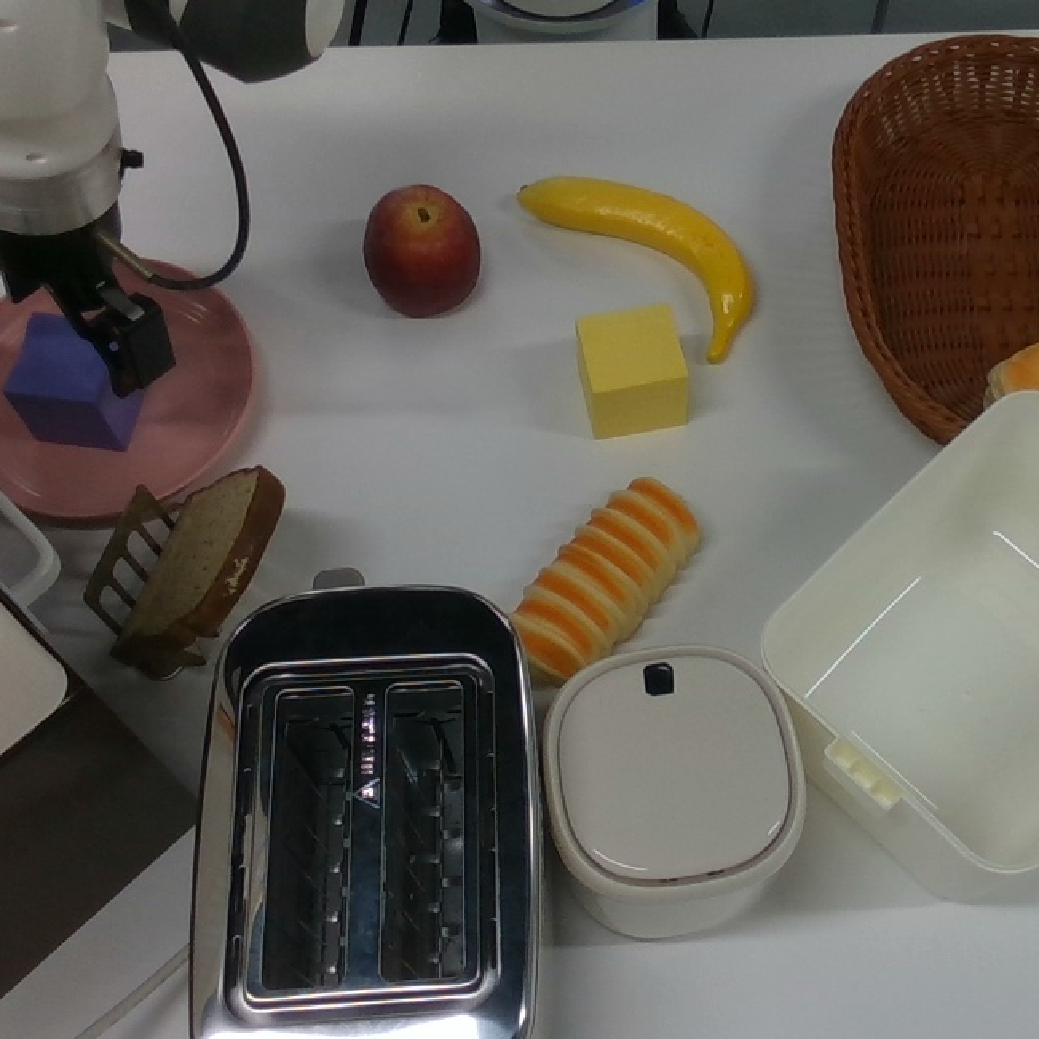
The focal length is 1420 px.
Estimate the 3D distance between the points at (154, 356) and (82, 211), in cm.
13.3
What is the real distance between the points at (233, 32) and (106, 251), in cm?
16.8
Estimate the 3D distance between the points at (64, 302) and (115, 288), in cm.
3.1
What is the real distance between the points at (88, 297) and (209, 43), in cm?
18.4
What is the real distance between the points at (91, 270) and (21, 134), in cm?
12.7
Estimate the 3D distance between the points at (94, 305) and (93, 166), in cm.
11.9
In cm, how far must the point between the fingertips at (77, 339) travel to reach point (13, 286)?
4.7
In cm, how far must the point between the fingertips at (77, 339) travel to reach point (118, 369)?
7.2
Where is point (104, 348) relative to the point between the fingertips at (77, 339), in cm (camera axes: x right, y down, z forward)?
4.1, 1.5, -6.0
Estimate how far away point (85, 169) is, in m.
0.699
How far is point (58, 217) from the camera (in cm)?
71.7
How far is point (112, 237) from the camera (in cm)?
77.6
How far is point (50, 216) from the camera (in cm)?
71.5
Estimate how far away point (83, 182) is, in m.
0.706
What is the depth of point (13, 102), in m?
0.636
